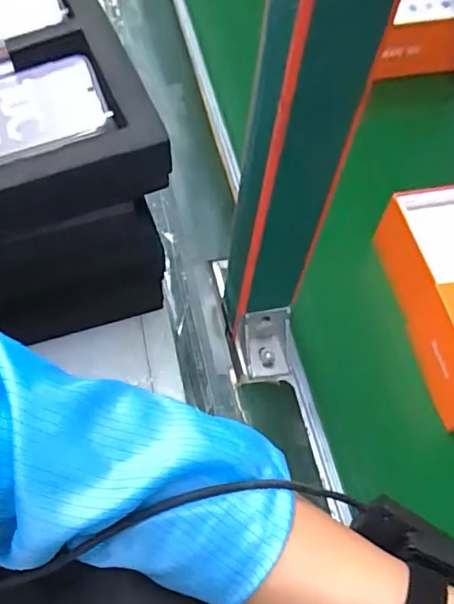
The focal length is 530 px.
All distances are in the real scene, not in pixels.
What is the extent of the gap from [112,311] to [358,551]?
26.6 cm

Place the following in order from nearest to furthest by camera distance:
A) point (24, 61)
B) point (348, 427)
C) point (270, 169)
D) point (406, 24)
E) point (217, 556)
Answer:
point (217, 556) < point (270, 169) < point (24, 61) < point (348, 427) < point (406, 24)

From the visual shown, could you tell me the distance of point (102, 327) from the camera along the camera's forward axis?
452 millimetres

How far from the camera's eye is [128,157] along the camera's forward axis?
333 mm

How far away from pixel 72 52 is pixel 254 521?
0.332 m

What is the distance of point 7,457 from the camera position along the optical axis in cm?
22.7

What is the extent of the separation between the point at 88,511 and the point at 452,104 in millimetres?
639

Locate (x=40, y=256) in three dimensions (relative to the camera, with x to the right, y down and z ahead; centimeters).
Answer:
(-12.2, -2.6, 35.3)

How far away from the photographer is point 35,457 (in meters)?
0.224

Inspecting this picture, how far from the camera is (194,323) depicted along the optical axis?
45.3cm

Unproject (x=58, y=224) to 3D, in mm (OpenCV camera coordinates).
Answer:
(-105, -44, 342)

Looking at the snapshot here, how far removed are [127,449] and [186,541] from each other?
5.7 centimetres

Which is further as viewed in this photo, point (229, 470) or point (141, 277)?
point (141, 277)

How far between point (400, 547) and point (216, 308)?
245mm

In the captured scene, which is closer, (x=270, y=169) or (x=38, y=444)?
(x=38, y=444)

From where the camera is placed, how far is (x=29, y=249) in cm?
34.7

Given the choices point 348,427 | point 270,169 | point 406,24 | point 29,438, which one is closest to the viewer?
point 29,438

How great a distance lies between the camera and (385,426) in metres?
0.478

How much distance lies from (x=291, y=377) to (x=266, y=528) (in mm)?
181

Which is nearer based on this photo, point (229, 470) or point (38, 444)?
point (38, 444)

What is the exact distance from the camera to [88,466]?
237 mm

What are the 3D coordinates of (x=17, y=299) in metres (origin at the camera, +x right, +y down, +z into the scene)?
(-0.153, 0.000, 0.386)

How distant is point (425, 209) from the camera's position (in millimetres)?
499
